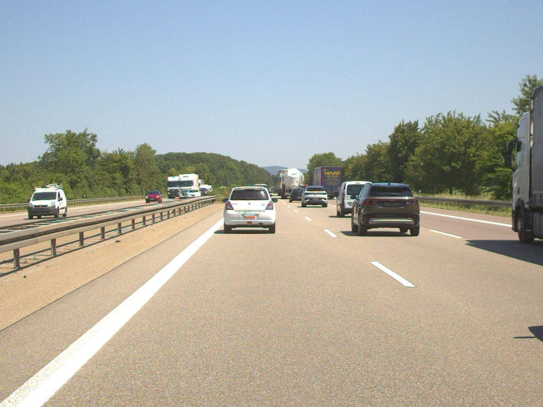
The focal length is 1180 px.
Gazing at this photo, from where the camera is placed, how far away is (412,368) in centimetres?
998

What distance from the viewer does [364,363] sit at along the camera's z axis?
10178mm

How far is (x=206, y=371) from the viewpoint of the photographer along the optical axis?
9.86 meters

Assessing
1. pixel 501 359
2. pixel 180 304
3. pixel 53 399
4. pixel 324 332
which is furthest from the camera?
pixel 180 304

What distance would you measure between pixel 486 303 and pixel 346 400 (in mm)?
7397

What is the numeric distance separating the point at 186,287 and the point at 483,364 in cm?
836

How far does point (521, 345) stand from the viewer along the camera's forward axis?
1149 centimetres

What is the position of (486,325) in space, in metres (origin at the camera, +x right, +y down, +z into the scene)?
(2.38, 1.34, 13.10)

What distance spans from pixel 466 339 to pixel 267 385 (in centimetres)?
334

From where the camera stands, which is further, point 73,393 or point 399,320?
point 399,320

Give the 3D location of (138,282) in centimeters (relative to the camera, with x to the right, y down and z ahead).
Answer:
(-211, 125, 1874)

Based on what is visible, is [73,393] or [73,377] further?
[73,377]

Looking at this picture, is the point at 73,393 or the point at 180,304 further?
the point at 180,304

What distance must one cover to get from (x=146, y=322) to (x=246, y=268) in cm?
845

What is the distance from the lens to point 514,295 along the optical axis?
16735 mm

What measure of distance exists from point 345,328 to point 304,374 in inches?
126

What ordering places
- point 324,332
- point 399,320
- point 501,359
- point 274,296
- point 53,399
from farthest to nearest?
point 274,296 → point 399,320 → point 324,332 → point 501,359 → point 53,399

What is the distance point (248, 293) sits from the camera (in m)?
16.8

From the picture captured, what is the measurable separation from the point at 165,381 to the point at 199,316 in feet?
15.2

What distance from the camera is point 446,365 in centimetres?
1017

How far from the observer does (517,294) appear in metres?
16.8

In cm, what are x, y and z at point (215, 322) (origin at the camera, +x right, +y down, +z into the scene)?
(-63, 133, 1333)

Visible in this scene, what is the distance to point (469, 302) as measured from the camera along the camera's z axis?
1565 centimetres
